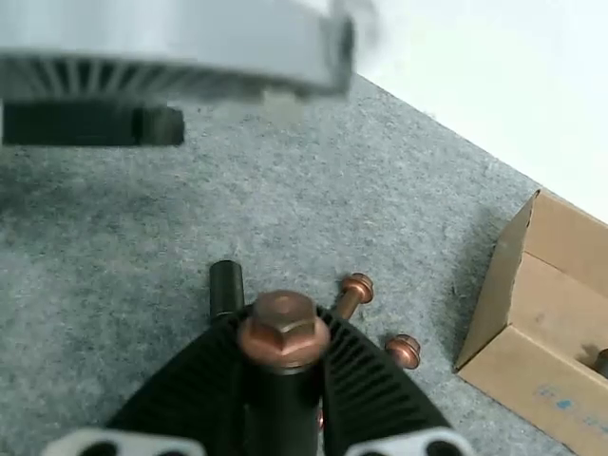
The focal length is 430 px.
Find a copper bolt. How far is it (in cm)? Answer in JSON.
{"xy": [283, 334], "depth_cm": 9.8}
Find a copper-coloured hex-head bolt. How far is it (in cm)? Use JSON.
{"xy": [402, 347], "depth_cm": 22.7}
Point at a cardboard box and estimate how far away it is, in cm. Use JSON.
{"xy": [539, 327], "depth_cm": 28.2}
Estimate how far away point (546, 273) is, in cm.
32.4
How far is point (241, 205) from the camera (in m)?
0.286
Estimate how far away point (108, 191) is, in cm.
26.2
